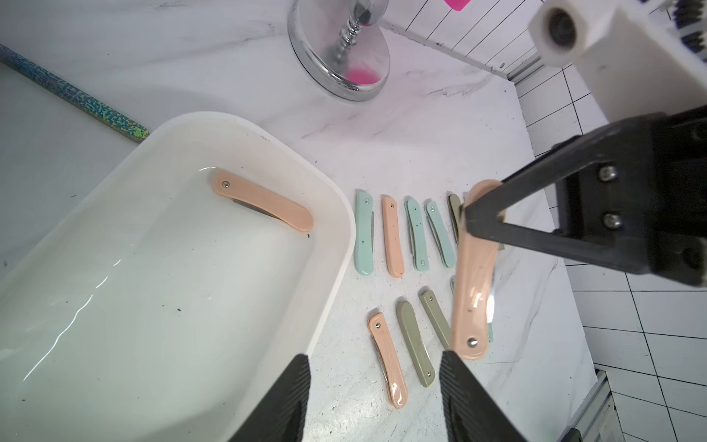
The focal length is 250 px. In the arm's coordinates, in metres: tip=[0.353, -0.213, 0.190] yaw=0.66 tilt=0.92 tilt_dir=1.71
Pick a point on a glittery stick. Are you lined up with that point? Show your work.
Glittery stick: at (73, 93)
Spot straight below the gripper: (266, 326)
Error right in the picture ≈ -0.160 m
Error up in the picture ≈ 0.165 m
Picture right, in the arm's axes = (cos(yaw), sin(yaw)) = (cos(0.66), sin(0.66)) = (0.790, 0.613)
Picture up, in the arm's axes = (-sin(yaw), cos(yaw)) = (-0.613, 0.790)
Move = error right × picture right + error up × picture up = -0.160 × (0.790, 0.613) + 0.165 × (-0.613, 0.790) = (-0.228, 0.032) m
Goal = tip + move = (0.353, -0.213) + (-0.228, 0.032) = (0.125, -0.181) m
Distance to move = √((-0.228)² + 0.032²) = 0.230 m
Lined up (within 0.02 m)? 0.230 ≥ 0.02, so no
